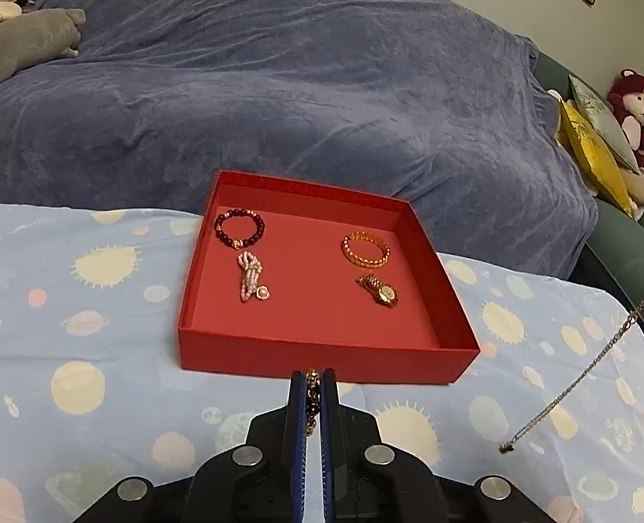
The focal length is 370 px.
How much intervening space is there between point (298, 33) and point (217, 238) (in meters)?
0.927

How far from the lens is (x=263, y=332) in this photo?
1.019ft

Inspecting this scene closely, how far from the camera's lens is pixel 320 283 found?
1.238ft

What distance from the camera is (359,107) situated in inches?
36.60

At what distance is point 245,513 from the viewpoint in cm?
6.2

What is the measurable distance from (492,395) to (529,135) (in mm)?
1209

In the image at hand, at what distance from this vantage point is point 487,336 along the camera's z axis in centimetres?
38.3

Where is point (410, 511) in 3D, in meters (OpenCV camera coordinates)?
(0.017, 0.047, 0.057)

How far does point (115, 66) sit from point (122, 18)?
331 millimetres

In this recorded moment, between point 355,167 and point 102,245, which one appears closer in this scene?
point 102,245

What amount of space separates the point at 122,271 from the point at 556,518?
46.5 cm

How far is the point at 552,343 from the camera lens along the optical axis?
1.341 ft

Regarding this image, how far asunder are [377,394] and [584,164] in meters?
1.367

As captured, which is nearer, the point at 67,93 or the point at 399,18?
the point at 67,93

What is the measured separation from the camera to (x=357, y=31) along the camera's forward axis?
3.458 ft

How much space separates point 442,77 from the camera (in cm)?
116.5

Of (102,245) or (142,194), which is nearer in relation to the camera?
(102,245)

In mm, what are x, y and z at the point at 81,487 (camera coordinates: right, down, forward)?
(-152, 139, 165)

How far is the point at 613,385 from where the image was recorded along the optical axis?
0.380 metres

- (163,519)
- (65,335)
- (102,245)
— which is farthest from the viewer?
(102,245)

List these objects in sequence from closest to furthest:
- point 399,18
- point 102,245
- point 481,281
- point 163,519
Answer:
point 163,519 → point 102,245 → point 481,281 → point 399,18

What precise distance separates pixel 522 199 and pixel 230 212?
875 millimetres

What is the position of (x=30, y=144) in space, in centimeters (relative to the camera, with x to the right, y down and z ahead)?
(-67.6, -29.2, 64.0)
